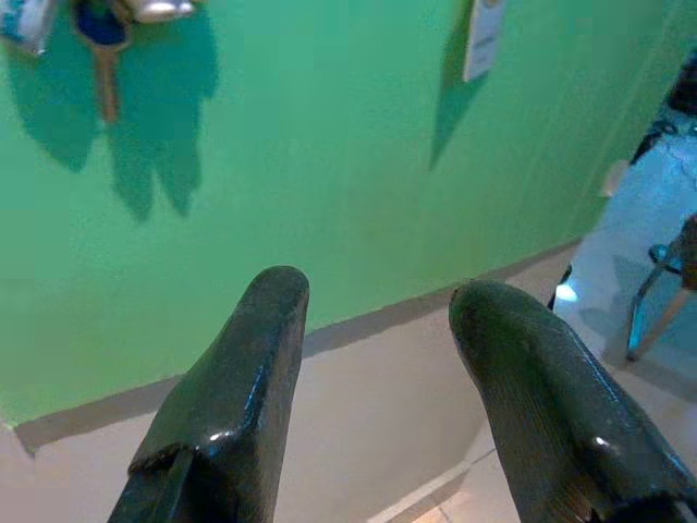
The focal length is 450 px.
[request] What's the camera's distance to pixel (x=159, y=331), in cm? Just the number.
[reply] 26.3
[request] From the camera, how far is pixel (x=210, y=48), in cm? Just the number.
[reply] 19.2
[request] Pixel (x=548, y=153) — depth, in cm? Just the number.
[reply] 39.5
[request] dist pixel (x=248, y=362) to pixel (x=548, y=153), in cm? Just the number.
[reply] 39.5
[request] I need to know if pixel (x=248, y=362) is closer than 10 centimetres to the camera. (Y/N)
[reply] Y
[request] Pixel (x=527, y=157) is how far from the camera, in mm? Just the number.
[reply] 379
